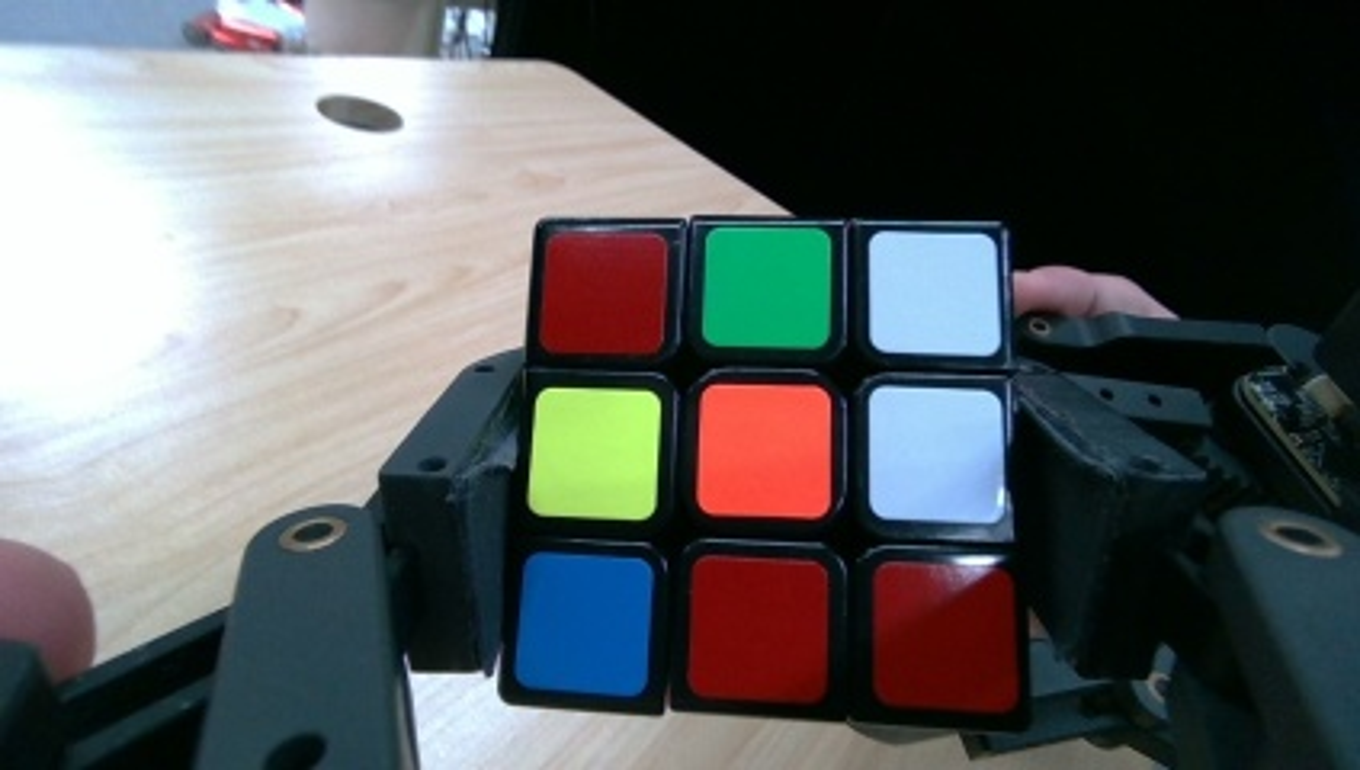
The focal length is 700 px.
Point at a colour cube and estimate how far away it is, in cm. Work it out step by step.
Location: (761, 527)
Edges: (762, 714), (786, 221)
Size in pixels = sqrt((786 - 762)**2 + (714 - 221)**2) = 494 px
Physical size ~ 6.2 cm
Distance = focal length * physical size / size in pixels = 700 * 6.2 / 494 = 8.8 cm
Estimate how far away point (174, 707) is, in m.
0.061
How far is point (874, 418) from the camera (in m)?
0.085
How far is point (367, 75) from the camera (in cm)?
47.8
